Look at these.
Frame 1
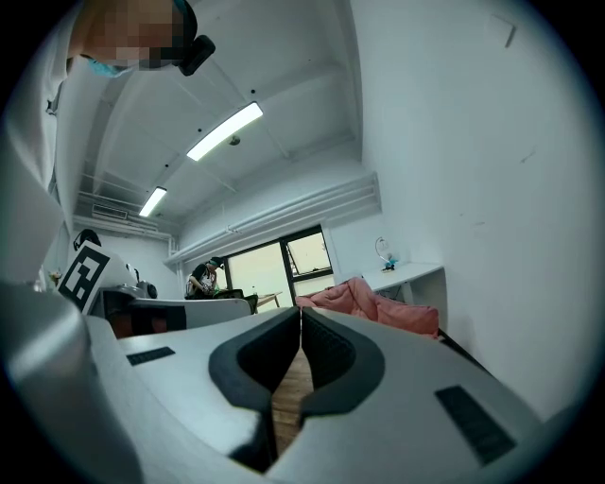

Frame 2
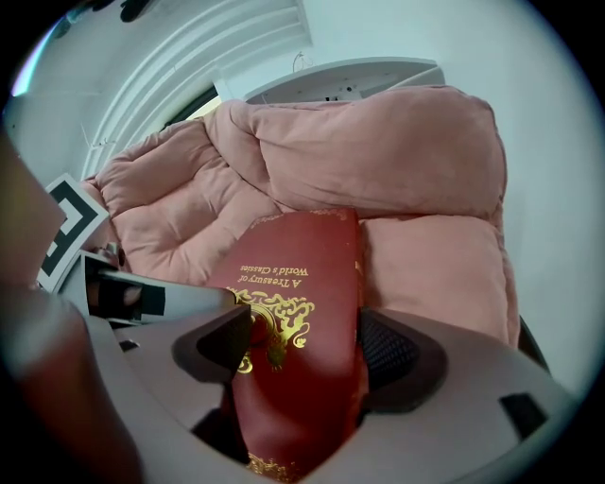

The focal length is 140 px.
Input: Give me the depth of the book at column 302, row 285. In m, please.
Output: 0.11m
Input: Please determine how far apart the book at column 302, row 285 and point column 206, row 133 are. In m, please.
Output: 0.53m
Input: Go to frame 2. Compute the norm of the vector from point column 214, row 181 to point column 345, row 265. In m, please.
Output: 0.35m
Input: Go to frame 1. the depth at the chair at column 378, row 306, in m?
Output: 0.89m
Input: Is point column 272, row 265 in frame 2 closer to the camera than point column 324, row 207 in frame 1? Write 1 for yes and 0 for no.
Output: 1
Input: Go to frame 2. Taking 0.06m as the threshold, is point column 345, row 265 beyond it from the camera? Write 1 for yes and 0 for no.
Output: 1
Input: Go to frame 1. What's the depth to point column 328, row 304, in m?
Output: 0.92m
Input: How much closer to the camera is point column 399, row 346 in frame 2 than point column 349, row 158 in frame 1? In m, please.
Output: 2.20m
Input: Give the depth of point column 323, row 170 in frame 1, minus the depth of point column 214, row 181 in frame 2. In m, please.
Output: 2.06m
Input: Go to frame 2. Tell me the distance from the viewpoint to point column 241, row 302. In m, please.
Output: 0.11m
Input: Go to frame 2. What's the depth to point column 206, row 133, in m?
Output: 0.34m
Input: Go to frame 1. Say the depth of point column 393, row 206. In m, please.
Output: 1.55m
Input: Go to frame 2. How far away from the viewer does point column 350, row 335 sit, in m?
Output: 0.08m
